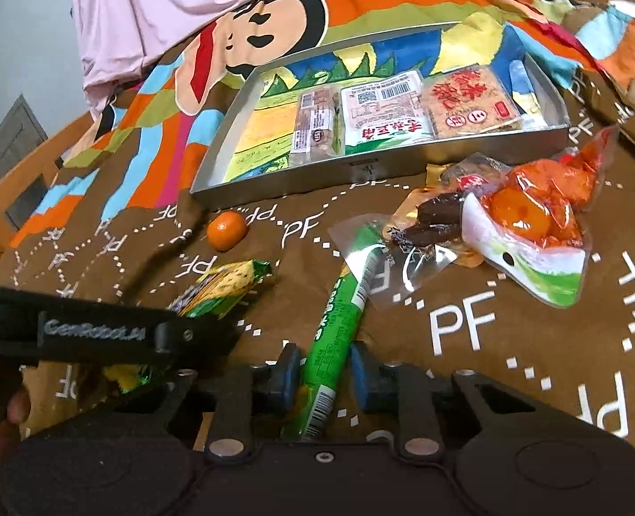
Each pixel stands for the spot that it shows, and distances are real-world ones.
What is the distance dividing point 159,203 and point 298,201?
0.18m

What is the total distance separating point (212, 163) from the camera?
35.5 cm

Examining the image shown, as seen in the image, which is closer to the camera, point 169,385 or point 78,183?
point 169,385

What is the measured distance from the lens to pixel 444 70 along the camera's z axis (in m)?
0.32

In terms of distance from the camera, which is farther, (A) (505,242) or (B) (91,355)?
(A) (505,242)

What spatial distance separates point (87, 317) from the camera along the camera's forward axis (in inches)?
2.98

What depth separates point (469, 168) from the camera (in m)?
0.20

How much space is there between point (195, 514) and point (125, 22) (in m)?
0.99

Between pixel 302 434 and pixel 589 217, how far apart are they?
178 millimetres

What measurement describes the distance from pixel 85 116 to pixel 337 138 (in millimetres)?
761

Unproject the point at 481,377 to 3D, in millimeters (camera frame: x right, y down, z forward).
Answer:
(47, 34, 83)

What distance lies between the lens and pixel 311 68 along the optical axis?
41.9cm

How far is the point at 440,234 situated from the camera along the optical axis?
16.9cm

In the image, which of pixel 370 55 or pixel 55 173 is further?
pixel 55 173

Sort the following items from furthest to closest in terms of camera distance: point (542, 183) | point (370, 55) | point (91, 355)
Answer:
point (370, 55)
point (542, 183)
point (91, 355)

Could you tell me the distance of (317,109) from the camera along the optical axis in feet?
1.01

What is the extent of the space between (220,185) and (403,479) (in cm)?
29.7

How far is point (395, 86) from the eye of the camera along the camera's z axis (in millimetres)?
325

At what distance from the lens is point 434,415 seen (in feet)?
0.21

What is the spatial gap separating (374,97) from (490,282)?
0.862 feet

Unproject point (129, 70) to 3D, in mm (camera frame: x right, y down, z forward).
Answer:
(-463, -464, 628)

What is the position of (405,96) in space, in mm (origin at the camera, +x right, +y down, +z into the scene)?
(90, -169, 310)

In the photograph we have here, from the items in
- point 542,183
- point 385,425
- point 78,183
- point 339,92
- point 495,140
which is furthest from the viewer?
point 78,183
